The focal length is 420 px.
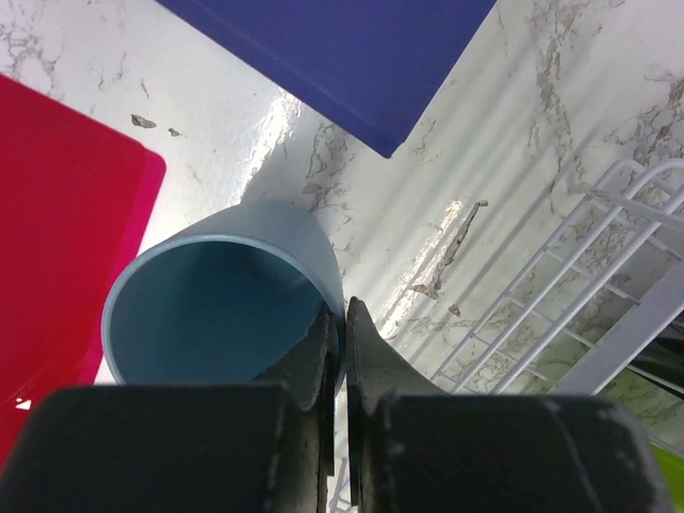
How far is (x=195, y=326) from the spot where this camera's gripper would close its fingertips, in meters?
0.07

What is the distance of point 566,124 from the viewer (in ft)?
0.66

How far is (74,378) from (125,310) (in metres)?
0.19

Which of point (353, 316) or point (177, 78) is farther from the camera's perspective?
point (177, 78)

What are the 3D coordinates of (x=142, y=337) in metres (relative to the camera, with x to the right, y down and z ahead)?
(-0.073, 0.028, 0.148)

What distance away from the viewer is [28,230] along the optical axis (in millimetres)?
232

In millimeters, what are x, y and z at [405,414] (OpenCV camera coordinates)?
(5, 12, 33)

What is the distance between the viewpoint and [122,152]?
21.3 cm

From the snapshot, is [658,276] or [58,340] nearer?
[658,276]

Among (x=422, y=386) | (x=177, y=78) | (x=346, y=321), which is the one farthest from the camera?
(x=177, y=78)

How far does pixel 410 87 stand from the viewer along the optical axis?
5.04 inches

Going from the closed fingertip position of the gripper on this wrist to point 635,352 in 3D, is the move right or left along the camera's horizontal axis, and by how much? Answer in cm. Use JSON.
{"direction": "right", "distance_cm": 8.0}

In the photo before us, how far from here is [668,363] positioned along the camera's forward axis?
168 millimetres

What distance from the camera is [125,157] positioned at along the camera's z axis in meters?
0.21

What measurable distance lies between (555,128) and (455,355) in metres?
0.14

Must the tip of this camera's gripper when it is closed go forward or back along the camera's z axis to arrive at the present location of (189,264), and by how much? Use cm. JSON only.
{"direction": "forward", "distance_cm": 3.1}

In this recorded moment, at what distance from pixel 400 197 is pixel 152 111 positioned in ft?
0.43

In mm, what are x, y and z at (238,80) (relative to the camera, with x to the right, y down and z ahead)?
(-52, -84, 198)

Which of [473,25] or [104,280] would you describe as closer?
[473,25]

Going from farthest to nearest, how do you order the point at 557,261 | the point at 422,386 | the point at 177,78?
the point at 557,261
the point at 177,78
the point at 422,386

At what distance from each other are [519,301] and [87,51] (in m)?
0.26

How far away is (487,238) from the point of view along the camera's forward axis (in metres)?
0.23

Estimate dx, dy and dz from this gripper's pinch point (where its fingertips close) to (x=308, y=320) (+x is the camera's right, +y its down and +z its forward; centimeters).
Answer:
(-1.7, 1.1, 5.3)

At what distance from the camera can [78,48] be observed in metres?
0.20

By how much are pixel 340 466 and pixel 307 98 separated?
104 mm

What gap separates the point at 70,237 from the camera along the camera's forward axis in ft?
0.77

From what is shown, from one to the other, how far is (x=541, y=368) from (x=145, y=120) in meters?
0.26
